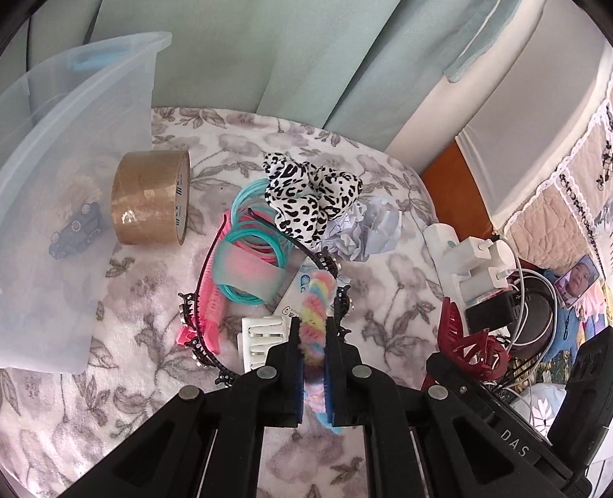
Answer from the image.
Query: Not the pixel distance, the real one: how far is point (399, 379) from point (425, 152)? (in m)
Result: roughly 0.406 meters
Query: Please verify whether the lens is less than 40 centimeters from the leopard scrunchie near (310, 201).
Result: yes
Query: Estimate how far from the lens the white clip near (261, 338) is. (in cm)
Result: The camera is 15.6 centimeters from the white clip near (261, 338).
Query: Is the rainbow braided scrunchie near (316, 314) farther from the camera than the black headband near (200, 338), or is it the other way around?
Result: That would be the black headband.
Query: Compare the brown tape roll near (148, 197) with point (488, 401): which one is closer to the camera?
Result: Point (488, 401) is in front.
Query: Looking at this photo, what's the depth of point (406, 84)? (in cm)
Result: Its depth is about 28.7 centimeters.
